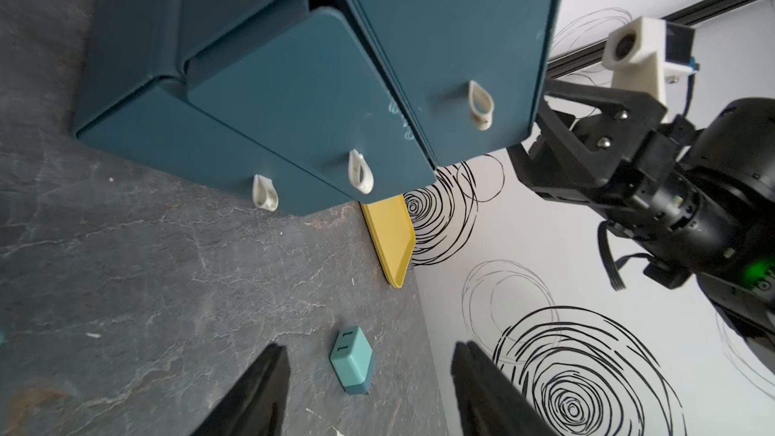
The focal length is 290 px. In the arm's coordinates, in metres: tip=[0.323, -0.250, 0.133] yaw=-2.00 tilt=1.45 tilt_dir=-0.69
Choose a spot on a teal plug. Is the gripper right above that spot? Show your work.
Teal plug: pixel (351, 357)
Going straight down, the gripper lands at: (113, 399)
Offset right in the picture ≈ 0.175 m
Offset up in the picture ≈ 0.066 m
Picture right, in the arm's axes = (cos(yaw), sin(yaw)) = (cos(-2.00), sin(-2.00)) = (-0.416, -0.909)
Picture up, in the arm's axes = (-sin(yaw), cos(yaw)) = (0.909, -0.416)
Move = offset right × picture right + offset up × picture up = 0.175 × (-0.416, -0.909) + 0.066 × (0.909, -0.416) = (-0.013, -0.187) m
New position = tip + move = (0.323, -0.250) + (-0.013, -0.187) = (0.310, -0.437) m
Length of the move = √((-0.013)² + (-0.187)²) = 0.187 m
Lined up (within 0.02 m)? 0.187 ≥ 0.02, so no
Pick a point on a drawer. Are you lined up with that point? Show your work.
Drawer: pixel (156, 132)
Going straight down, the gripper lands at: (113, 399)
Offset right in the picture ≈ -0.064 m, after correcting for the viewing angle (in raw pixels, the point is right of the landing spot)
Offset up in the picture ≈ 0.085 m
Picture right, in the arm's axes = (cos(yaw), sin(yaw)) = (cos(-2.00), sin(-2.00)) = (-0.416, -0.909)
Picture up, in the arm's axes = (-sin(yaw), cos(yaw)) = (0.909, -0.416)
Move = offset right × picture right + offset up × picture up = -0.064 × (-0.416, -0.909) + 0.085 × (0.909, -0.416) = (0.104, 0.023) m
New position = tip + move = (0.323, -0.250) + (0.104, 0.023) = (0.427, -0.227) m
Length of the move = √(0.104² + 0.023²) = 0.107 m
Lined up (within 0.02 m)? 0.107 ≥ 0.02, so no
